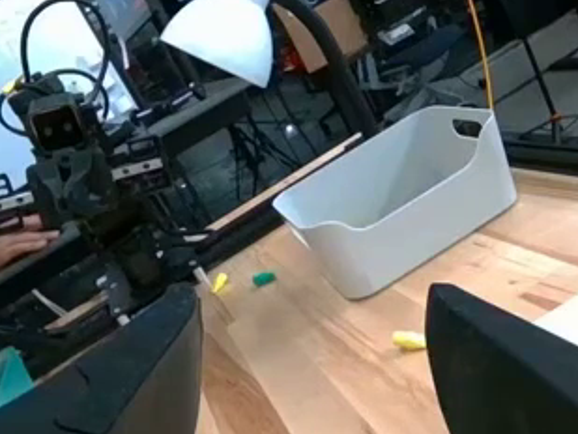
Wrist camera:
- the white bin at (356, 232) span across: 7 in
